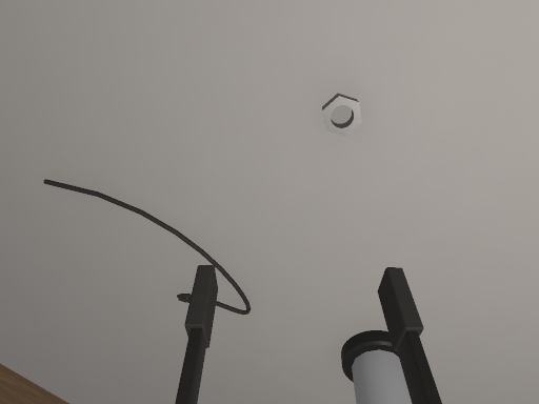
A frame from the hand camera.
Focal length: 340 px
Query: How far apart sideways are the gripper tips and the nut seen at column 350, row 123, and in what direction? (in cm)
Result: Roughly 5.9 centimeters right for the nut seen at column 350, row 123.
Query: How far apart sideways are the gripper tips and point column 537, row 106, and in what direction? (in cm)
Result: Roughly 22.1 centimeters right for point column 537, row 106.
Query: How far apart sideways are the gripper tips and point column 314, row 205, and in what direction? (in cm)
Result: Roughly 3.4 centimeters right for point column 314, row 205.
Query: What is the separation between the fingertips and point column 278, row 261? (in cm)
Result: It's 27.4 centimeters.
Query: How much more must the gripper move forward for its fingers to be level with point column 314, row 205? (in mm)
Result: Roughly 195 millimeters.
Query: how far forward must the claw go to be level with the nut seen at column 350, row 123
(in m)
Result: 0.201 meters or so.
